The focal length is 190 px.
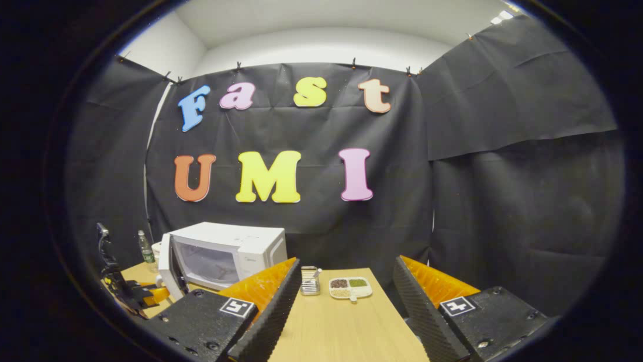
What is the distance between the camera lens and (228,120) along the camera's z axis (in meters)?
0.970

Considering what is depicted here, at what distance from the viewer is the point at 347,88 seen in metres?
1.010

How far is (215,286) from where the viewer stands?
0.504m

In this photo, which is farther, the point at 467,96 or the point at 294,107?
the point at 294,107

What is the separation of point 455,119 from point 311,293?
3.557 ft

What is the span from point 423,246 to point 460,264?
0.920 ft

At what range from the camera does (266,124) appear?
3.218 feet

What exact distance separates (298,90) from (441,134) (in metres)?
0.866

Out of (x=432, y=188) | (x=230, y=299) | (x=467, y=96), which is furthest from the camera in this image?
(x=432, y=188)

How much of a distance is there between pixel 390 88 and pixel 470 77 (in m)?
0.539

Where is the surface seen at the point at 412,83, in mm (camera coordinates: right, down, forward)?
(593, -763, 995)

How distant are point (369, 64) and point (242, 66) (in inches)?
36.48

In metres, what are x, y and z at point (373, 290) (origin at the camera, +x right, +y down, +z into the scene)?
(0.182, 0.461, 0.564)

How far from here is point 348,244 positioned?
914 mm

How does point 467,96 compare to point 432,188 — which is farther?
point 432,188

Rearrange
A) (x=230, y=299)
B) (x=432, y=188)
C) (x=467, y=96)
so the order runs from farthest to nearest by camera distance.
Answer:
(x=432, y=188) > (x=467, y=96) > (x=230, y=299)

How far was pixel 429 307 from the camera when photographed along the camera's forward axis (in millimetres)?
63

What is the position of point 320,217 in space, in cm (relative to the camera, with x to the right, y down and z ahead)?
(-0.9, 21.1, 93.1)

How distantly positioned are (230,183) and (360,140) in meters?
0.752

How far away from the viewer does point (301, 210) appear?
93.7 centimetres

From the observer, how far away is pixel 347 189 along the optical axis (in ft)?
3.078

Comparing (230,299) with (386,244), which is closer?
(230,299)

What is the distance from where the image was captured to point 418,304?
2.97 inches
